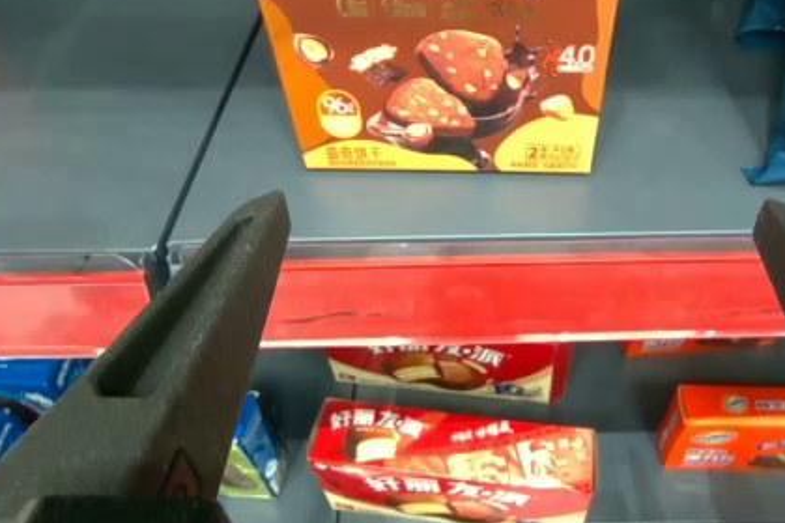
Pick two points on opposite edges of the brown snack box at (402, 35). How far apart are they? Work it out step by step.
True size: about 13.0 cm
Endpoints: (270, 35), (610, 35)
Size in the image = 610 - 270 = 340 px
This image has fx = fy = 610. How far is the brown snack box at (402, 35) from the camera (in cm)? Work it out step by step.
Distance from the camera = focal length * true size / size in the image = 610 * 13.0 / 340 = 23.3 cm
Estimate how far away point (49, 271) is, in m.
0.264
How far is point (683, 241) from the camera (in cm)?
26.2
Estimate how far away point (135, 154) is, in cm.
30.6
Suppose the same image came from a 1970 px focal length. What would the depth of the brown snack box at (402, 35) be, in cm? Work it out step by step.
Distance from the camera = focal length * true size / size in the image = 1970 * 13.0 / 340 = 75.3 cm
